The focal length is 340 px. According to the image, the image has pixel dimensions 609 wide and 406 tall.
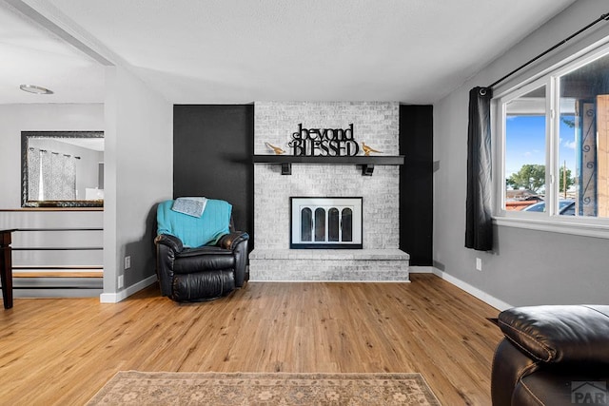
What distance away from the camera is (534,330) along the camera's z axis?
1.10 metres

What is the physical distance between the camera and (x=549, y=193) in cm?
272

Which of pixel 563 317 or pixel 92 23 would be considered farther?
pixel 92 23

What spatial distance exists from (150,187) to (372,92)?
313 cm

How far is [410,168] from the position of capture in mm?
5051

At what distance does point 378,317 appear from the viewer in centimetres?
304

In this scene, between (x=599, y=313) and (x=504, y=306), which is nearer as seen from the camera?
(x=599, y=313)

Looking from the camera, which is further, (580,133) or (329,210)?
(329,210)

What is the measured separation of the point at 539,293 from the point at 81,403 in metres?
3.20

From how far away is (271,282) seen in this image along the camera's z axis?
4.38m

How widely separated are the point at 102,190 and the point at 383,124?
4213 millimetres

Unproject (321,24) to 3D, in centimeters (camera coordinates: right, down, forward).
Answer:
(13, -144, 272)

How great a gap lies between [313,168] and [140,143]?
2281mm

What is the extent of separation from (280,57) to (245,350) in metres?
2.67

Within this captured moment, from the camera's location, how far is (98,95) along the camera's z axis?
4.59 meters

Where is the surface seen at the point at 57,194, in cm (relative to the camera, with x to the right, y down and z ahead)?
(-355, -12, 487)

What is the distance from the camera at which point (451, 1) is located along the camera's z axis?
7.85ft

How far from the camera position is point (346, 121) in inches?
193

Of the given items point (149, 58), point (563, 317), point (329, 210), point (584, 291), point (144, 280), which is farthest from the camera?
point (329, 210)

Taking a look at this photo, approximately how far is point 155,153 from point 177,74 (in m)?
1.15

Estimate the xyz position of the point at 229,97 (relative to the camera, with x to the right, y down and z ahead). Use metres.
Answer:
(-1.03, -1.46, 4.68)

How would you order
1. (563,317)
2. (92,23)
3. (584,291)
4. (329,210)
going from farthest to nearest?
(329,210) > (92,23) > (584,291) > (563,317)

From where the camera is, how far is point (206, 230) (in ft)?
13.7
